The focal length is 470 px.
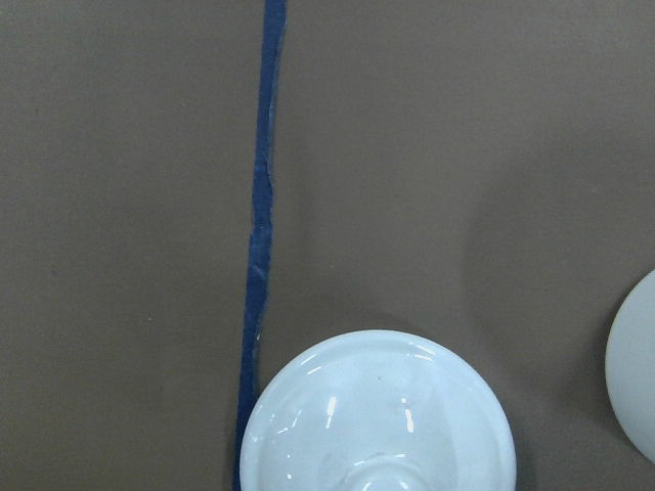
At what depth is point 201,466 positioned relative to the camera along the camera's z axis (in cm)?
20.1

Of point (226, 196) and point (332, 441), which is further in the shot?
point (226, 196)

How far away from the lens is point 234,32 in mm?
204

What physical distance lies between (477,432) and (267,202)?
12.5 centimetres

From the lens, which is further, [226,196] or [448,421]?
[226,196]

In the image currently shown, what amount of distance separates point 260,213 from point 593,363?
0.508 feet

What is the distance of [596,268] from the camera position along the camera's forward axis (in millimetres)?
201

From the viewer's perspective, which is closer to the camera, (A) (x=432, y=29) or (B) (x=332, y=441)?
(B) (x=332, y=441)

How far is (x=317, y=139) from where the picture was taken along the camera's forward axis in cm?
20.3

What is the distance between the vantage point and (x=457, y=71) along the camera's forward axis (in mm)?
203

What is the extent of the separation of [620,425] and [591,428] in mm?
11

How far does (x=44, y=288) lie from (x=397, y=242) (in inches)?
6.00

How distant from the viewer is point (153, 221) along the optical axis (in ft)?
0.667

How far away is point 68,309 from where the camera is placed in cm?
20.3

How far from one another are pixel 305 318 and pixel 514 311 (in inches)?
3.49

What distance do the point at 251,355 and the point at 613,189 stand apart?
0.170m

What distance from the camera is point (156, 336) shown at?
20.3cm

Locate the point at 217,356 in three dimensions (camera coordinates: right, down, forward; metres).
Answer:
(-0.047, 0.046, 0.202)

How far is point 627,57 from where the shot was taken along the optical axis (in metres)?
0.203

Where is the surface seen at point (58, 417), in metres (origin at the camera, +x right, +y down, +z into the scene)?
(-0.115, 0.073, 0.202)

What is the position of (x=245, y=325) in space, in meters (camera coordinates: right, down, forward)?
(-0.035, 0.033, 0.202)
